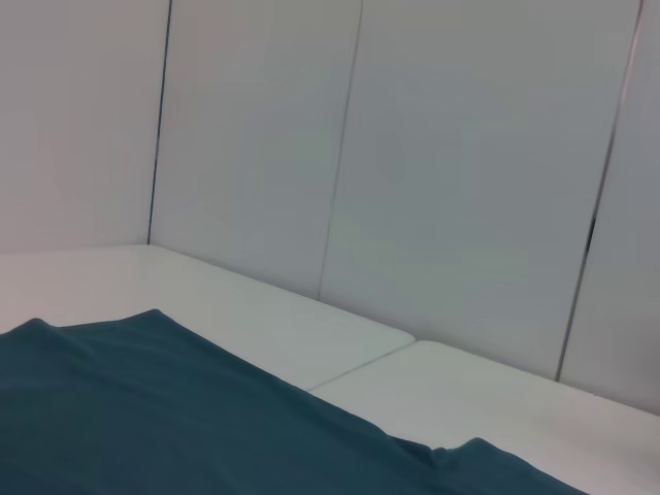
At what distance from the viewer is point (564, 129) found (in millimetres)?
793

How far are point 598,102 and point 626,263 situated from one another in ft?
0.651

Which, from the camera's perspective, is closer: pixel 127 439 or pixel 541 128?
pixel 127 439

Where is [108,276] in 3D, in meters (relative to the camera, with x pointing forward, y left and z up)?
(0.940, 0.319, -0.038)

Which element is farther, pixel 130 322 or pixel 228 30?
pixel 228 30

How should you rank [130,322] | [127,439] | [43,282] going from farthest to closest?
[43,282] → [130,322] → [127,439]

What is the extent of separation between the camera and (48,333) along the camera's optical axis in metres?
0.673

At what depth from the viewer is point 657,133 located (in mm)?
741

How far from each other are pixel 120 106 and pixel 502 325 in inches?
27.95

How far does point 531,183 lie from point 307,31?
416 millimetres

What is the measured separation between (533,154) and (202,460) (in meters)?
0.566

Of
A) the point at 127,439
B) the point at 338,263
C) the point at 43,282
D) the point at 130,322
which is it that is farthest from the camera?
the point at 338,263

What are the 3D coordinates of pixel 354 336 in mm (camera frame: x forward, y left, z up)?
(852, -42, -116)

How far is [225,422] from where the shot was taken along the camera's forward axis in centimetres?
55.9

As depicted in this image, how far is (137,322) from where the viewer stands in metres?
0.765

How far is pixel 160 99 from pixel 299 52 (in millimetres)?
295

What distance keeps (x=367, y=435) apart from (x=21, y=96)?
2.329ft

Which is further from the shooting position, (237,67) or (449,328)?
(237,67)

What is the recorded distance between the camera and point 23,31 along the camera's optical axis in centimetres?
90.0

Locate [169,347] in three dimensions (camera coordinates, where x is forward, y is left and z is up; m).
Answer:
(0.705, 0.172, -0.107)

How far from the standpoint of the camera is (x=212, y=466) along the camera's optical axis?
19.20 inches

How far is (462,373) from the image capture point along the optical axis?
784 mm

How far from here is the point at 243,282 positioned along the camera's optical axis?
3.402ft
